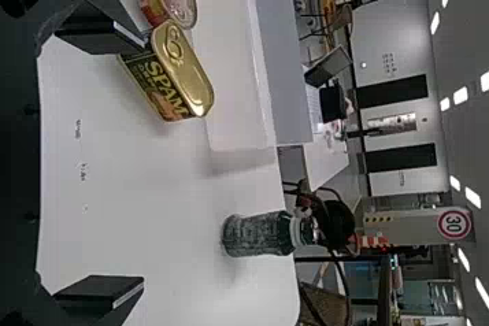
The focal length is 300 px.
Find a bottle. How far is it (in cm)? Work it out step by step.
Pixel: (271, 233)
Edges: (222, 235), (315, 232)
Size in pixels = sqrt((315 - 222)^2 + (235 - 232)^2) = 93 px
Physical size: about 13.5 cm
Distance = focal length * physical size / size in pixels = 300 * 13.5 / 93 = 43.5 cm
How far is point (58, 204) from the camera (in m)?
0.227
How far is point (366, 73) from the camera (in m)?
7.132
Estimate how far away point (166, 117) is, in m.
0.342
